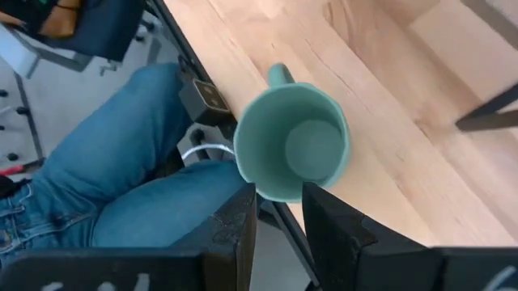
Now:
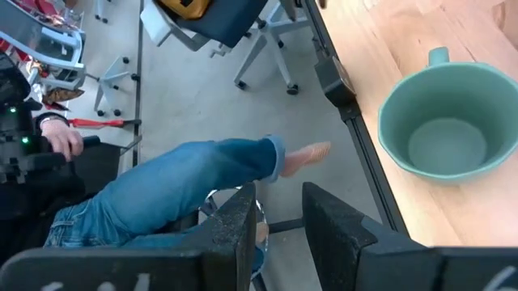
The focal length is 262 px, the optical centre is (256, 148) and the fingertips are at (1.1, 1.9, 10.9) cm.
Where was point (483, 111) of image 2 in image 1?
[327, 114]
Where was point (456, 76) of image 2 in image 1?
[290, 95]
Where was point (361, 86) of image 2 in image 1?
[232, 101]
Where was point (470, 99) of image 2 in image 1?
[315, 107]
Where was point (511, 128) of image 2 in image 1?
[342, 124]
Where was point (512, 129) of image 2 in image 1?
[343, 125]
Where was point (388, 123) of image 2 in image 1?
[248, 150]
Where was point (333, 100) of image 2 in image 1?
[206, 123]
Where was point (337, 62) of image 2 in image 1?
[199, 85]
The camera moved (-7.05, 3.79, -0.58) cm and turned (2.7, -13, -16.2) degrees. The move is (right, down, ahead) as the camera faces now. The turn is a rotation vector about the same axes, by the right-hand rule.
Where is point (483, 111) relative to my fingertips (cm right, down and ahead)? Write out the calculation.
Same point in image 1: (327, 114)
Lens distortion: small
Corrected for the turn = (327, 114) rotated by (-2.7, 13, 16.2) degrees = (401, 156)
Shift in x = 401 - 483 = -82 px
Pixels from centre = 401 - 256 = 145 px
Depth = (focal length * move right - pixels from centre * move ahead) / shift = (262 * (-7.05) - 145 * (-0.58)) / (-82) = (-1847.1 - (-84.1)) / (-82) = -1763 / (-82) = 21.5 cm
Right of the camera ~ 18.9 cm
Down from the camera ~ -3.1 cm
Offset = (right, down, depth) - fingertips = (18.9, -3.1, 21.5) - (1.1, 1.9, 10.9) = (17.8, -5.0, 10.6) cm
If I closed now, would that point be between the fingertips? no
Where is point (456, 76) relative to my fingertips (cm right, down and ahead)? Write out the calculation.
Same point in image 1: (290, 95)
Lens distortion: small
Corrected for the turn = (290, 95) rotated by (-2.7, 13, 16.2) degrees = (365, 126)
Shift in x = 365 - 456 = -91 px
Pixels from centre = 365 - 256 = 109 px
Depth = (focal length * move right - pixels from centre * move ahead) / shift = (262 * (-7.05) - 109 * (-0.58)) / (-91) = (-1847.1 - (-63.22)) / (-91) = -1783.88 / (-91) = 19.6 cm
Right of the camera ~ 15.1 cm
Down from the camera ~ -5.5 cm
Offset = (right, down, depth) - fingertips = (15.1, -5.5, 19.6) - (1.1, 1.9, 10.9) = (14.0, -7.4, 8.7) cm
If I closed now, would that point be between the fingertips? no
